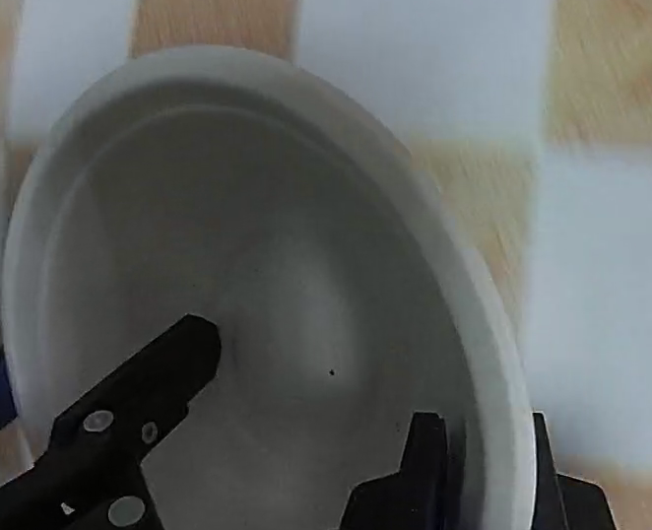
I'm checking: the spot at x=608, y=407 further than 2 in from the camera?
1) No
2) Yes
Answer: 2
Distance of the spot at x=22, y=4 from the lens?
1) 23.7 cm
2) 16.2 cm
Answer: 2
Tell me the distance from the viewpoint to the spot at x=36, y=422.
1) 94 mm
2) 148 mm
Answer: 2
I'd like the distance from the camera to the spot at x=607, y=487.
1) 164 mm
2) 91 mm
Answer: 2
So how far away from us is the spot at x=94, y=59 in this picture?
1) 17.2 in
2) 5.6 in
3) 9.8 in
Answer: 2
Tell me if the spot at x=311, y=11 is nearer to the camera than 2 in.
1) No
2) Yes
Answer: 1
